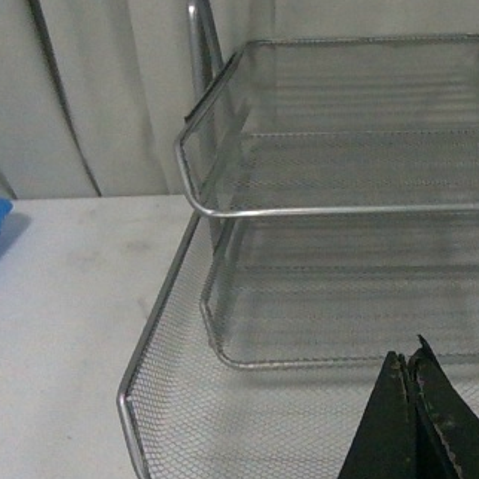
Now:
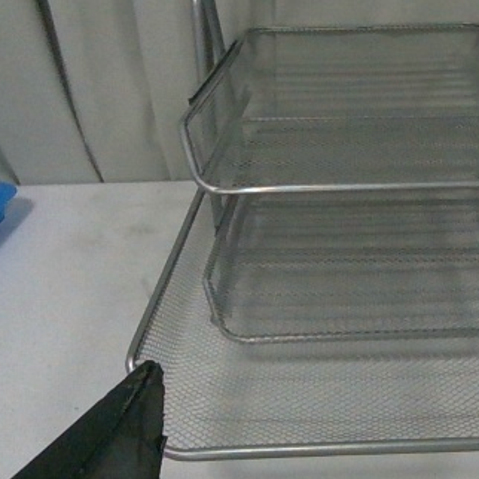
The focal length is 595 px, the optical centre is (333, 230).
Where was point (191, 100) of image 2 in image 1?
[187, 118]
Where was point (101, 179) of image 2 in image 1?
[99, 193]
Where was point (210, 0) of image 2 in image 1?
[207, 14]
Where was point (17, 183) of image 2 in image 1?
[13, 198]
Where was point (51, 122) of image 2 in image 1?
[47, 137]
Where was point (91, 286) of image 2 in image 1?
[87, 306]
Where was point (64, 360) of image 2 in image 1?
[58, 385]
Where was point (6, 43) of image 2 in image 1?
[1, 58]
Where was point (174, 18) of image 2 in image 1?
[172, 32]
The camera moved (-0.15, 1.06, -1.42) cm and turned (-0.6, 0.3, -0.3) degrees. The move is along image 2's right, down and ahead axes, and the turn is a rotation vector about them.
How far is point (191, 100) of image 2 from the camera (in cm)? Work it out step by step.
Match in image 1: (187, 118)
Lens distortion: small
Without the rotation = (187, 118) rotated by (0.6, -0.3, 0.3) degrees = (184, 111)
Disparity in y = 111 - 100 = 11 px
Pixels from centre = 111 - 230 = -119 px
Depth = (focal length * move down - pixels from centre * move ahead) / disparity = (595 * 1.06 - (-119) * (-1.42)) / 11 = (630.7 - 168.98) / 11 = 461.72 / 11 = 42.0 cm
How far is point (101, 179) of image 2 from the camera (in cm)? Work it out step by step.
Match in image 1: (99, 193)
Lens distortion: small
Without the rotation = (99, 193) rotated by (0.6, -0.3, 0.3) degrees = (95, 185)
Disparity in x = 95 - 101 = -6 px, too small to triangulate
Depth: about 73.0 cm
